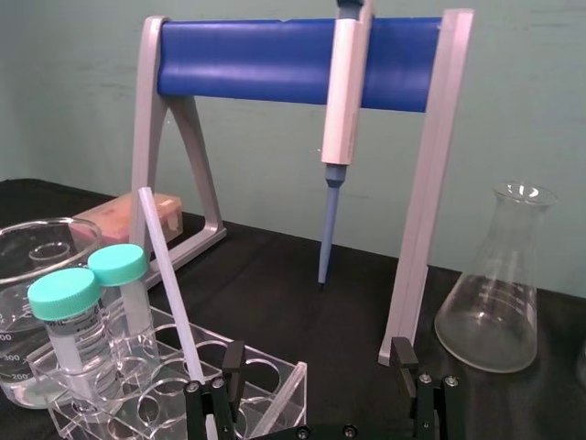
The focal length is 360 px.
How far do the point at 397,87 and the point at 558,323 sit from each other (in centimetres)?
29.3

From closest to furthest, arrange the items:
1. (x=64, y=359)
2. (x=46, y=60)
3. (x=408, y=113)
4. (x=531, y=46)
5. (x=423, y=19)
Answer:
(x=64, y=359) → (x=423, y=19) → (x=531, y=46) → (x=408, y=113) → (x=46, y=60)

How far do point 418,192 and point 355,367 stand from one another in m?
0.160

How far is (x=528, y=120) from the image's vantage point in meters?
0.576

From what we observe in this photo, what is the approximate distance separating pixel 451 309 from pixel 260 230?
30.5 centimetres

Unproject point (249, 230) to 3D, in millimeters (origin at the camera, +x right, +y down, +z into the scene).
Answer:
(-71, 7, 548)

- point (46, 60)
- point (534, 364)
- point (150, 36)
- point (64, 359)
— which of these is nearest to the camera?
point (64, 359)

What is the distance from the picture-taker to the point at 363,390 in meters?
0.293

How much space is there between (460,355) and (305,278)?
0.188 m

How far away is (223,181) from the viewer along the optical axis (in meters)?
0.900

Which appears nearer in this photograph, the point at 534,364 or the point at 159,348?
the point at 159,348

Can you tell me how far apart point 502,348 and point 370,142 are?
49.0cm

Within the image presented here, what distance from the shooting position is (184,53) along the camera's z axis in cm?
34.4

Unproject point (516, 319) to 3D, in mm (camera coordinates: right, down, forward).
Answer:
(176, 75, 286)

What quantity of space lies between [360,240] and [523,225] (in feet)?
1.765

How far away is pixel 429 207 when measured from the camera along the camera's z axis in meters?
0.276

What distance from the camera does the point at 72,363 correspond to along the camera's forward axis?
0.211m

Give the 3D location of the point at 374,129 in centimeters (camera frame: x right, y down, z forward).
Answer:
(14.9, -18.5, 69.2)

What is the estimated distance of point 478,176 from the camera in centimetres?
64.2

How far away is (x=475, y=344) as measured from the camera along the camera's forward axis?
0.302m

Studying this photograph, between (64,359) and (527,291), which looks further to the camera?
(527,291)

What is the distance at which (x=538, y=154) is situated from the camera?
589 millimetres

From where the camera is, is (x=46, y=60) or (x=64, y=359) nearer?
(x=64, y=359)
